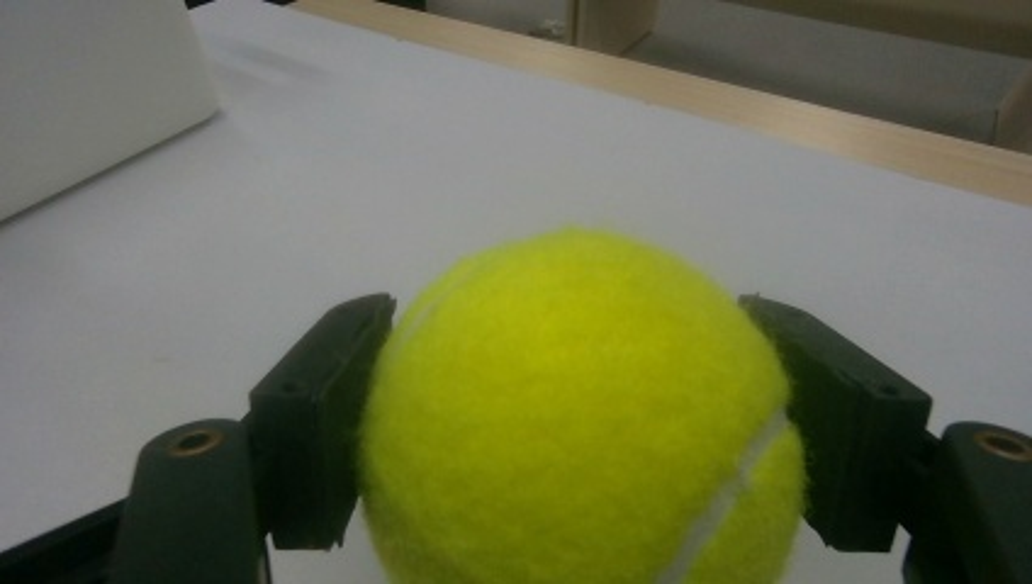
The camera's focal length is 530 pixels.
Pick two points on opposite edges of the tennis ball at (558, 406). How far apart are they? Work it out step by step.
Actual span ≈ 5.8 cm
Edge pixels: (368, 406), (784, 406)
Span in the image = 784 - 368 = 416 px
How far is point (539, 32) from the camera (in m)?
2.06
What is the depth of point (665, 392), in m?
0.07
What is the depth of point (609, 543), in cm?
6.2
